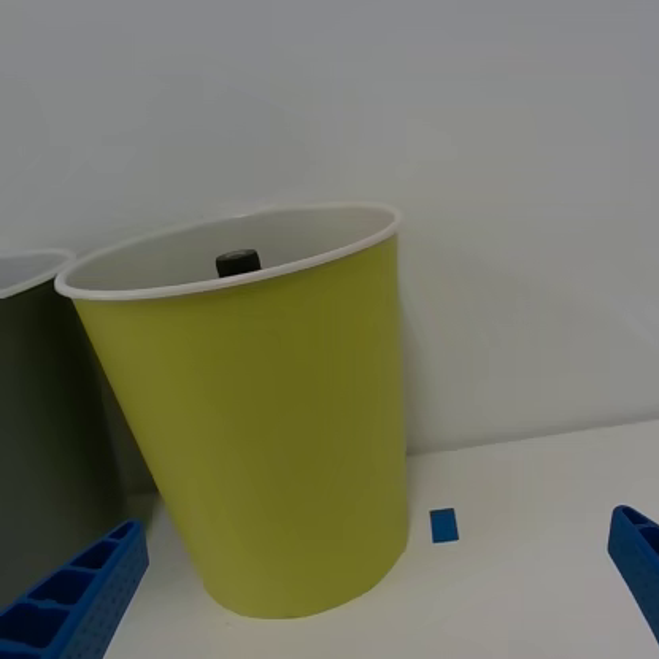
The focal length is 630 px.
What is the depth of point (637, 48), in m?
0.427
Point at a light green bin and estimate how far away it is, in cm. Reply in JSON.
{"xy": [272, 429], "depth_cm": 33.5}
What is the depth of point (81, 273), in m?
0.382
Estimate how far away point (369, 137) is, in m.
0.445
